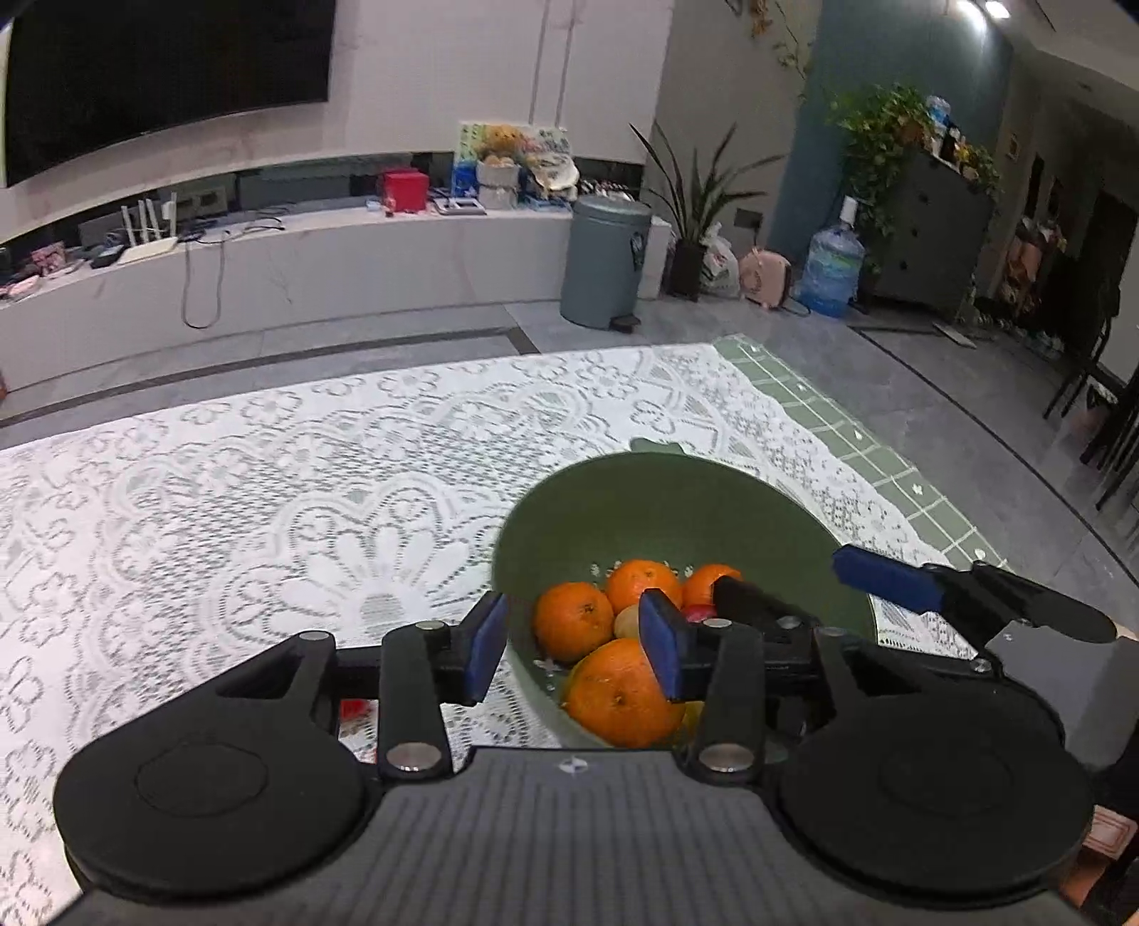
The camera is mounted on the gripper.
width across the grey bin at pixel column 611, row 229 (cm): 24
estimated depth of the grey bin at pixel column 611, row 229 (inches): 58
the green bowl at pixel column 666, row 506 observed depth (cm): 33
